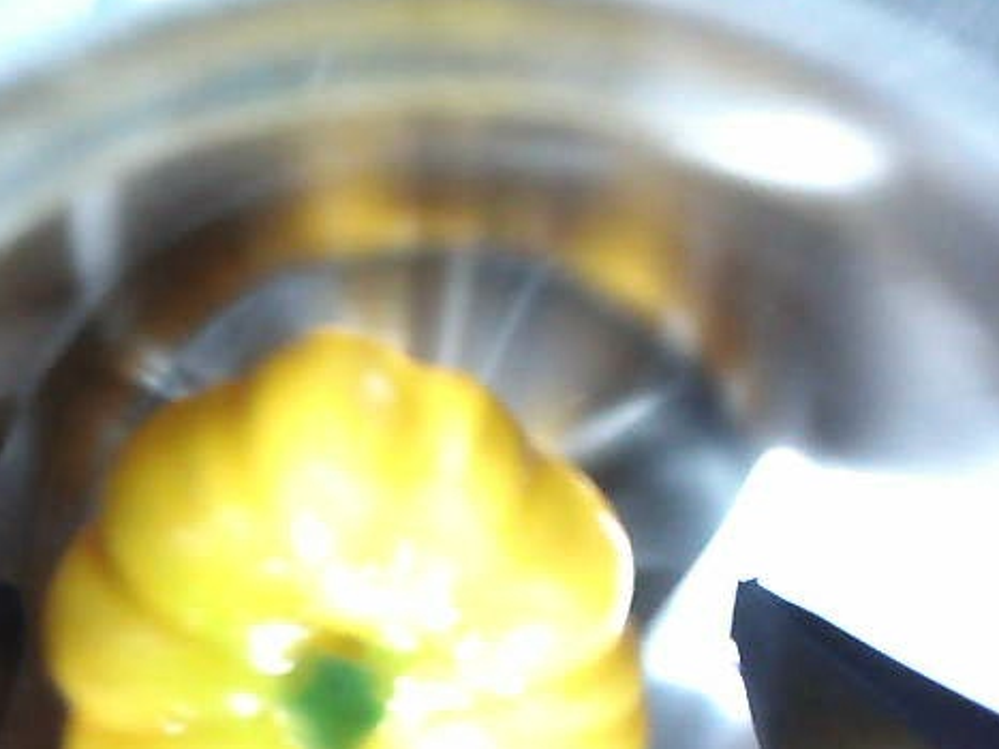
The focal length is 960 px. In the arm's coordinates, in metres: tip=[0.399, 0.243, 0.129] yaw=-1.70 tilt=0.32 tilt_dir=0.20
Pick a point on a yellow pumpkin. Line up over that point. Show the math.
Yellow pumpkin: at (349, 709)
Going straight down, the gripper lands at: (384, 614)
Gap right in the image ≈ -0.003 m
Gap up in the image ≈ -0.007 m
Image right, in the arm's axes = (cos(yaw), sin(yaw)) = (cos(-1.70), sin(-1.70)) = (-0.129, -0.992)
Image up, in the arm's axes = (-sin(yaw), cos(yaw)) = (0.992, -0.129)
Move = gap right × image right + gap up × image up = -0.003 × (-0.129, -0.992) + (-0.007) × (0.992, -0.129) = (-0.007, 0.004) m
New position = tip + move = (0.399, 0.243) + (-0.007, 0.004) = (0.392, 0.247) m
Distance to move = √((-0.007)² + 0.004²) = 0.008 m
Lined up already (within 0.02 m)? 0.008 < 0.02, so yes
